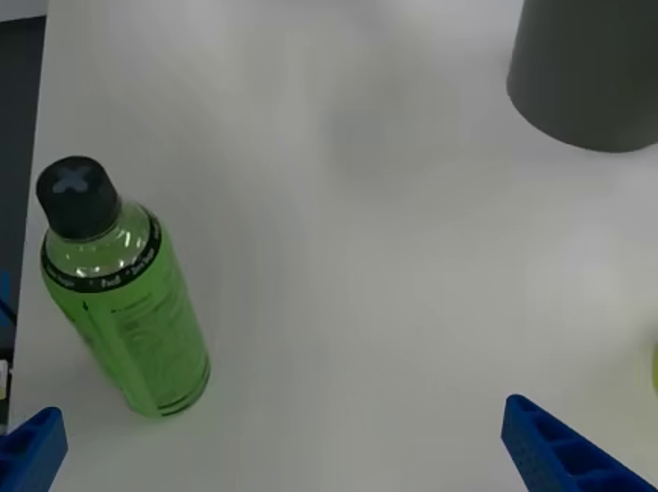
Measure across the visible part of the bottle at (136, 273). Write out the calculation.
Actual size ≈ 5.9 cm
Edges: (70, 320), (172, 248)
Apparent size = √((172 - 70)² + (320 - 248)²) = 125 px
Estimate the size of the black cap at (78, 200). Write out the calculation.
Actual size ≈ 3.5 cm
Edges: (59, 162), (97, 236)
Apparent size = √((97 - 59)² + (236 - 162)²) = 83 px
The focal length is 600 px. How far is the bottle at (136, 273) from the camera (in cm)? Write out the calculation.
Depth = focal length · actual size / apparent size = 600 · 5.9 / 125 = 28.3 cm
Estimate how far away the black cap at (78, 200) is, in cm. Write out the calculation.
Depth = focal length · actual size / apparent size = 600 · 3.5 / 83 = 25.3 cm
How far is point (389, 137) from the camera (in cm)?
54.4
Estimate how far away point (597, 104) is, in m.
0.48
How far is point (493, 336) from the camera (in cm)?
42.8
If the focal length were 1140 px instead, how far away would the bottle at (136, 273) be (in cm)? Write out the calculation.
Depth = focal length · actual size / apparent size = 1140 · 5.9 / 125 = 53.8 cm
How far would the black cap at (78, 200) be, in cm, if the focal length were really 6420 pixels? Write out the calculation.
Depth = focal length · actual size / apparent size = 6420 · 3.5 / 83 = 270.7 cm
